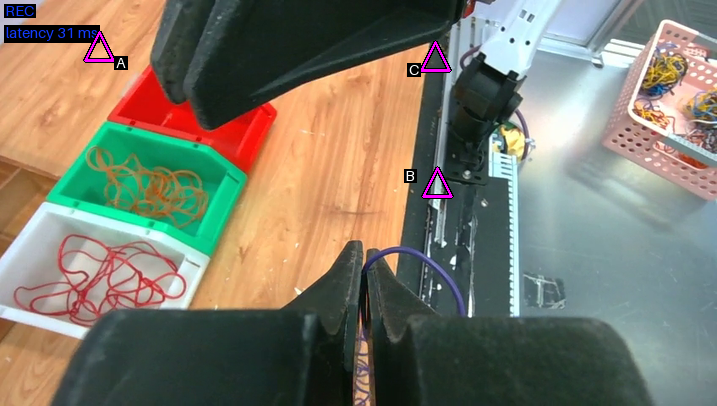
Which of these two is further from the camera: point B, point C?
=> point C
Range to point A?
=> approximately 619 millimeters
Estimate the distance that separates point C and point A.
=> approximately 594 millimeters
